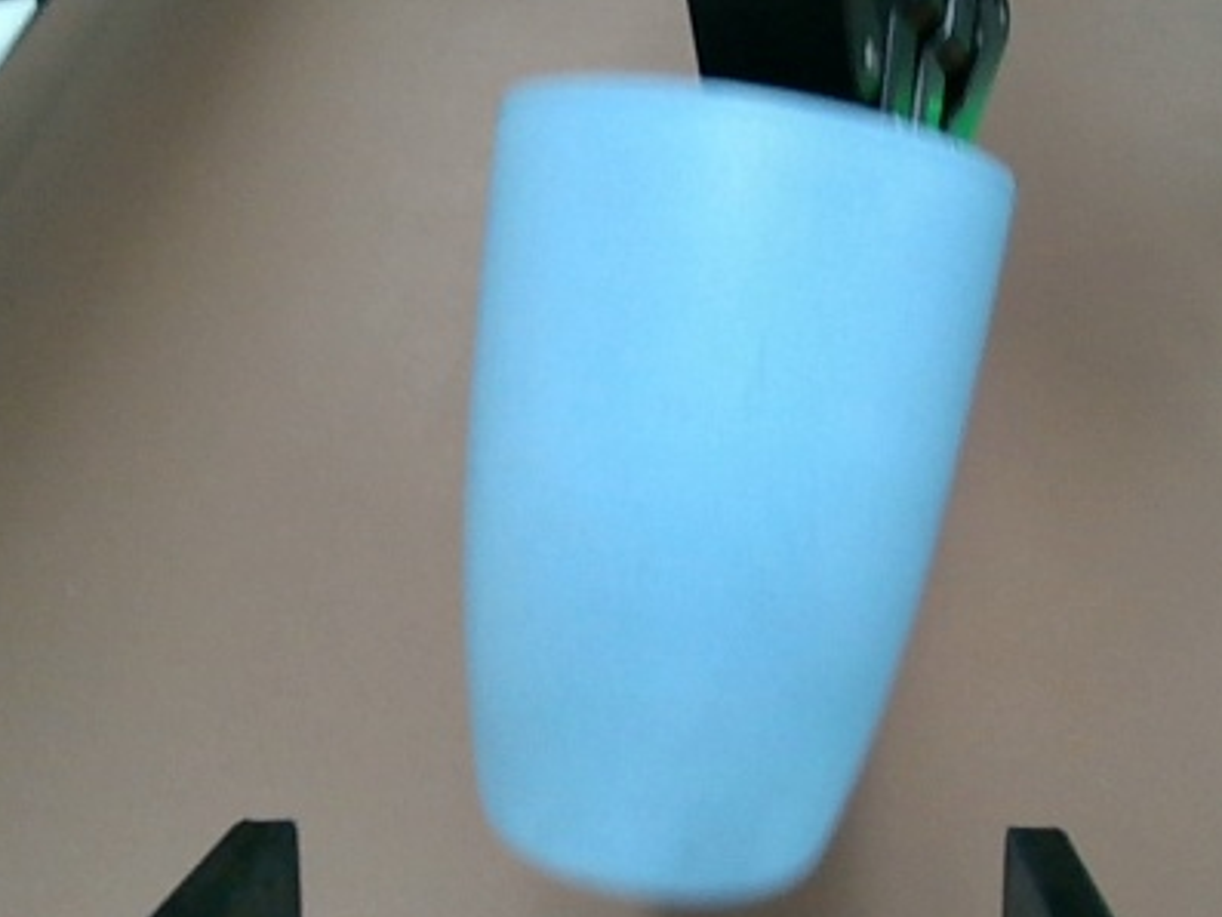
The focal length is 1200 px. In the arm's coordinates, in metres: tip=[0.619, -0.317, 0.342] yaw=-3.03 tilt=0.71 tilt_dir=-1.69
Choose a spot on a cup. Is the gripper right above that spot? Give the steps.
Cup: pixel (709, 475)
Going straight down, the gripper lands at: (644, 875)
Error right in the picture ≈ 0.002 m
Error up in the picture ≈ 0.042 m
Picture right, in the arm's axes = (cos(yaw), sin(yaw)) = (cos(-3.03), sin(-3.03)) = (-0.994, -0.111)
Picture up, in the arm's axes = (-sin(yaw), cos(yaw)) = (0.111, -0.994)
Move = error right × picture right + error up × picture up = 0.002 × (-0.994, -0.111) + 0.042 × (0.111, -0.994) = (0.003, -0.042) m
New position = tip + move = (0.619, -0.317) + (0.003, -0.042) = (0.622, -0.359) m
Length of the move = √(0.003² + (-0.042)²) = 0.042 m
Lined up (within 0.02 m)? 0.042 ≥ 0.02, so no
